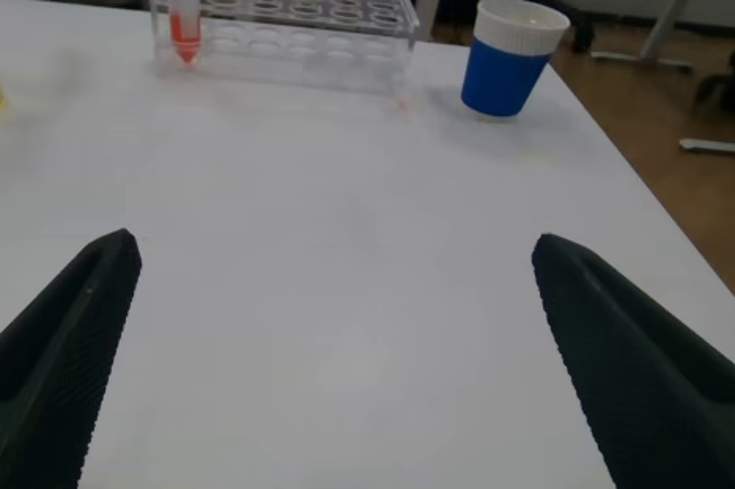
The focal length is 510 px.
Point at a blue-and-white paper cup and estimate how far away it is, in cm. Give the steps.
Location: (520, 27)
Edge pixels: (471, 51), (545, 65)
Size in the image = sqrt((545 - 471)**2 + (65 - 51)**2) = 75 px
Real size ~ 6.4 cm
Depth = focal length * real size / size in the image = 510 * 6.4 / 75 = 43.5 cm
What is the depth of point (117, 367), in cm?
26.1
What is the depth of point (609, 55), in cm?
268.6
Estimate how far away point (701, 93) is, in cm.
245.7
